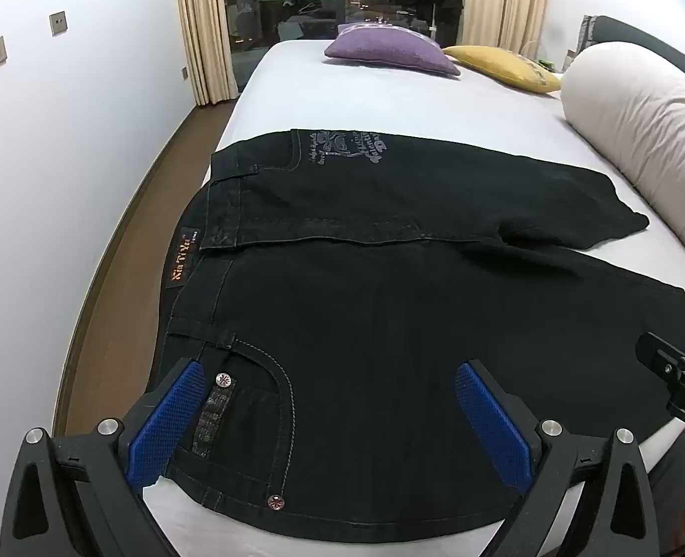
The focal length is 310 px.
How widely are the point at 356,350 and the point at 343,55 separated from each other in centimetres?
82.5

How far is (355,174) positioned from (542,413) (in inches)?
11.77

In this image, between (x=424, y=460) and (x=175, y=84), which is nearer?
(x=424, y=460)

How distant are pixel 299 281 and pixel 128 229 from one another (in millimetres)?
1446

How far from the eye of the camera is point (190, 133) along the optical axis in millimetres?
1819

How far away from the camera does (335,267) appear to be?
0.25 m

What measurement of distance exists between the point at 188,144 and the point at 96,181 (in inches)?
33.60

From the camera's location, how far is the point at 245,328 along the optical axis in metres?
0.21

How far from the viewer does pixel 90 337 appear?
0.89 metres

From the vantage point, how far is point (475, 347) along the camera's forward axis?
212mm

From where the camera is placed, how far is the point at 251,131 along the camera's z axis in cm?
39.3

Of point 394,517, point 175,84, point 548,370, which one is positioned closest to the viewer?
point 394,517

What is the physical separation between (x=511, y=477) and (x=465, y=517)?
0.12 metres

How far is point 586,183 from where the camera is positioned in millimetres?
395

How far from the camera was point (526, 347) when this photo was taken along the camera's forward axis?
21.4 centimetres

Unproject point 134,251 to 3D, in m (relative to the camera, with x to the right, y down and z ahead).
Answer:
(-0.932, -0.120, 1.148)

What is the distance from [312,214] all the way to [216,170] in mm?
137

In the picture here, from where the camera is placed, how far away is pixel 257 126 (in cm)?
40.5

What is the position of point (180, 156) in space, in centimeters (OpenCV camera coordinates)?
(-101.7, -76.6, 162.5)

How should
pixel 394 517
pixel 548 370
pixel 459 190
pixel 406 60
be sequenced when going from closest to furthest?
pixel 394 517, pixel 548 370, pixel 459 190, pixel 406 60

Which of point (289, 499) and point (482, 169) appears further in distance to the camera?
point (482, 169)

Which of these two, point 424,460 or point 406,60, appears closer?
point 424,460

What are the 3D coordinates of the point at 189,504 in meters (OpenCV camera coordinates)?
(-0.090, 0.135, 0.128)
